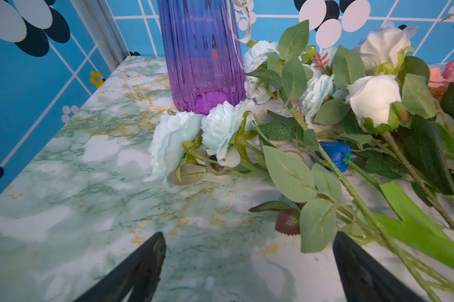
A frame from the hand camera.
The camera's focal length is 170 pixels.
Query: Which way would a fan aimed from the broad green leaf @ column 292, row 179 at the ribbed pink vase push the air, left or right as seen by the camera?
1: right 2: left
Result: 2
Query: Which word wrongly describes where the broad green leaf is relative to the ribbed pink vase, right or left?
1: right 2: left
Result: 2
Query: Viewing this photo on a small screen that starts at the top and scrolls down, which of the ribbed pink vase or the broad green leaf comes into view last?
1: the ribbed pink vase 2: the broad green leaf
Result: 2
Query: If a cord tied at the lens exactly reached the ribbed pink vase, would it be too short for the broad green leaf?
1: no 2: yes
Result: 1
